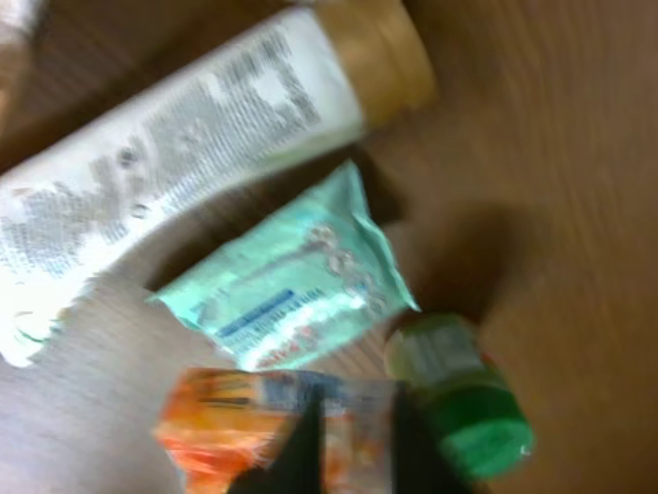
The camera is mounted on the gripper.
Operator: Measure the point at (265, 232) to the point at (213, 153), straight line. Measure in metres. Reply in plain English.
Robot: distance from the point at (265, 232) to the point at (213, 153) is roughly 0.064m
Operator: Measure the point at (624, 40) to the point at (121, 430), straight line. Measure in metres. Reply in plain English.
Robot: distance from the point at (624, 40) to the point at (121, 430) is roughly 0.373m
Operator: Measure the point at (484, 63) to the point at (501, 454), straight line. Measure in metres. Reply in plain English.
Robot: distance from the point at (484, 63) to the point at (501, 454) is roughly 0.209m
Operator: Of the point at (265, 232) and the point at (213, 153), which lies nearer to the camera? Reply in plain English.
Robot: Looking at the point at (265, 232) and the point at (213, 153), the camera sits closer to the point at (213, 153).
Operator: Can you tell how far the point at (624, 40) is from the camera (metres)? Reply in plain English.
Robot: Looking through the camera, the point at (624, 40) is about 0.200m away.
